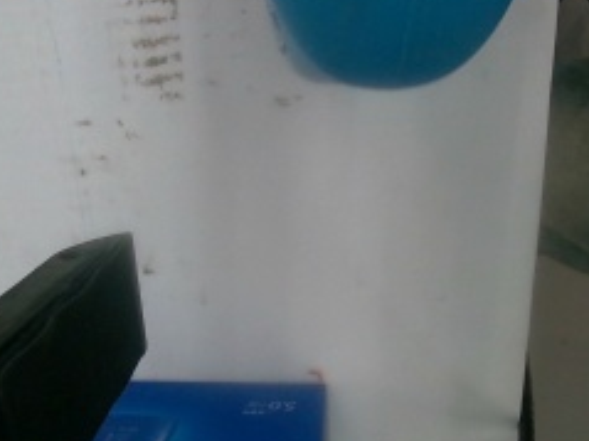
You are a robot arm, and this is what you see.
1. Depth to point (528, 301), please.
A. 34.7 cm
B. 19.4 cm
A. 34.7 cm
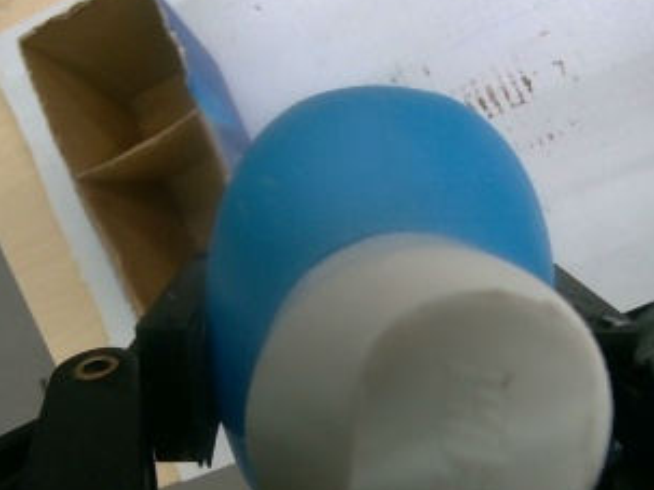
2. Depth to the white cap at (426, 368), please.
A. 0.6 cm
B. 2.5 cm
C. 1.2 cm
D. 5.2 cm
D. 5.2 cm
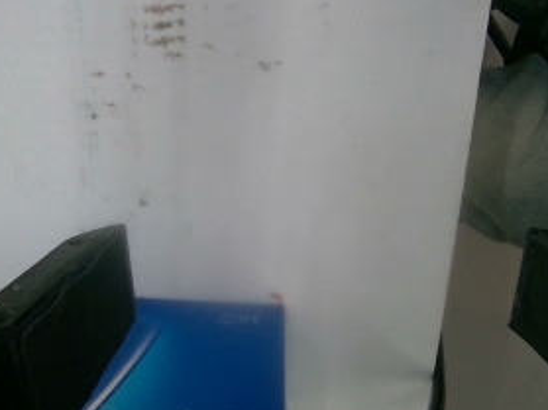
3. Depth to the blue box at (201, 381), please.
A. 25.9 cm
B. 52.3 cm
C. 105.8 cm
A. 25.9 cm
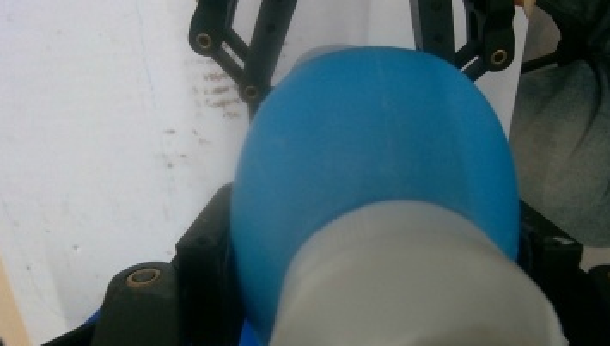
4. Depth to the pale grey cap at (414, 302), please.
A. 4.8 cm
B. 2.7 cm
A. 4.8 cm
